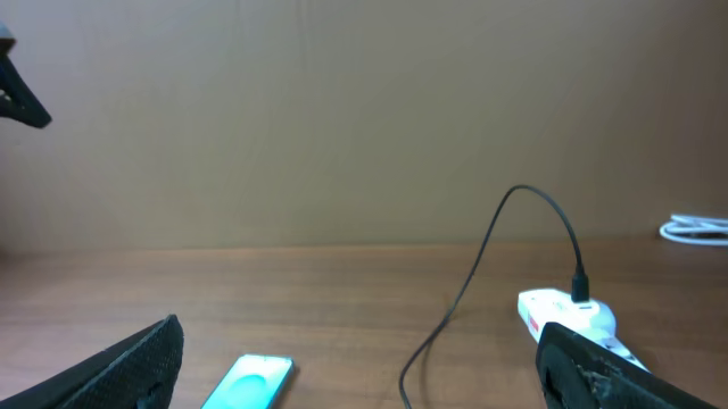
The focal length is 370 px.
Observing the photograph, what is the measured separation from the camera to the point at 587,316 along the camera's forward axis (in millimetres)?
328

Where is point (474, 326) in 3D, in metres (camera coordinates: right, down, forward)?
(0.132, 0.142, 0.423)

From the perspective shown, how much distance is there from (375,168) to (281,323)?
292 mm

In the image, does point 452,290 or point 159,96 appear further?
point 159,96

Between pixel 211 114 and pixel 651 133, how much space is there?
2.295ft

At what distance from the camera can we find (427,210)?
2.082ft

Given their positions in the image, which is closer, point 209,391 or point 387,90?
point 209,391

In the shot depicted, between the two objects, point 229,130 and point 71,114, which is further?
point 71,114

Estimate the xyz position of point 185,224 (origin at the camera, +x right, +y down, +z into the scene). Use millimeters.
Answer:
(-353, 42, 746)

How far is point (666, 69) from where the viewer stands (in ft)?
1.633

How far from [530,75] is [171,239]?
731 millimetres

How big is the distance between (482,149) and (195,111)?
1.646ft

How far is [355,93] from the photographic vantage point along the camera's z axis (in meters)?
0.591

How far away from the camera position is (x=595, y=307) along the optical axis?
336mm

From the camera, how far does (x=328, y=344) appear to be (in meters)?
0.424

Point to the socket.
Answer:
(569, 318)

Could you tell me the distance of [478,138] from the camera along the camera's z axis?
577 mm

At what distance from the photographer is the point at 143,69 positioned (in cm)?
65.0
